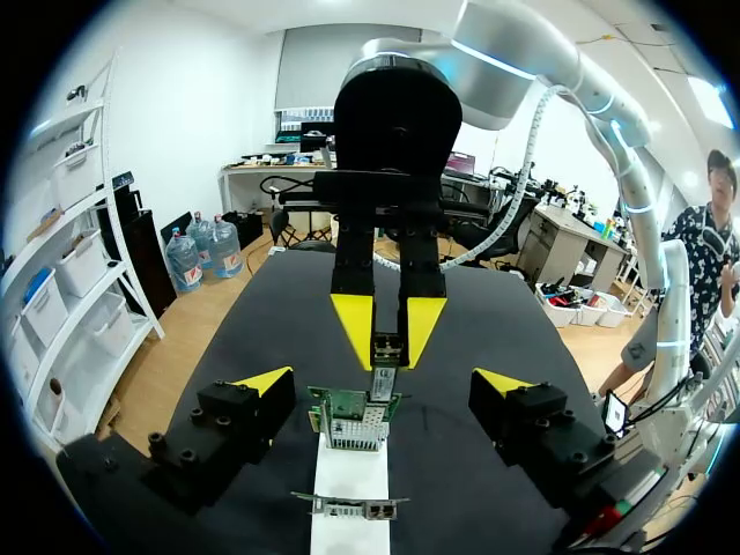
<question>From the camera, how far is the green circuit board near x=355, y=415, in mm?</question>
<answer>About 171 mm.</answer>
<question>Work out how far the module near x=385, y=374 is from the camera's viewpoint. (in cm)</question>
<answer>About 13.9 cm.</answer>
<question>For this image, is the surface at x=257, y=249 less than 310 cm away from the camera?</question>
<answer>Yes.</answer>
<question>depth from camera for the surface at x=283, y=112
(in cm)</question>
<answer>About 242.5 cm.</answer>
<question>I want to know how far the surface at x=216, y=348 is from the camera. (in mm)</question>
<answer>About 322 mm.</answer>
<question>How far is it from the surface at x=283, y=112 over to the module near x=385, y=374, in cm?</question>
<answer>About 347.3 cm.</answer>
